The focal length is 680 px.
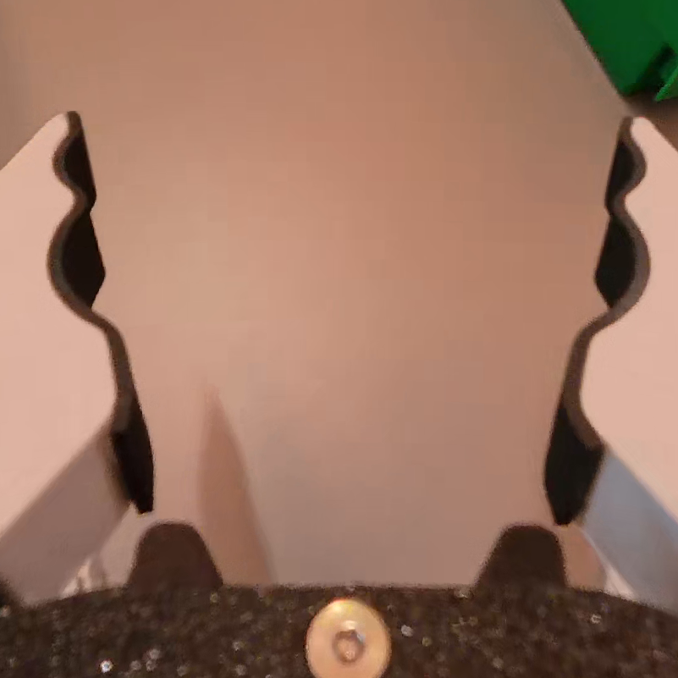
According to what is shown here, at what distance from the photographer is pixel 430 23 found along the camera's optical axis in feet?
1.01

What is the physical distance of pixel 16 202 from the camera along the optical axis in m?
0.10

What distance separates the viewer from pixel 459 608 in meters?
0.06

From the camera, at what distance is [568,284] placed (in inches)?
11.13

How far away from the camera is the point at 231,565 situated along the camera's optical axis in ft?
0.84

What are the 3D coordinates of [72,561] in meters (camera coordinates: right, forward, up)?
(-0.026, 0.076, -0.020)

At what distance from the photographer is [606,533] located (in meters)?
0.08

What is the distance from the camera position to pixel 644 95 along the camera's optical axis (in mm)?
305

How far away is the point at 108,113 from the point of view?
28.8 cm

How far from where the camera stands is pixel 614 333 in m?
0.08
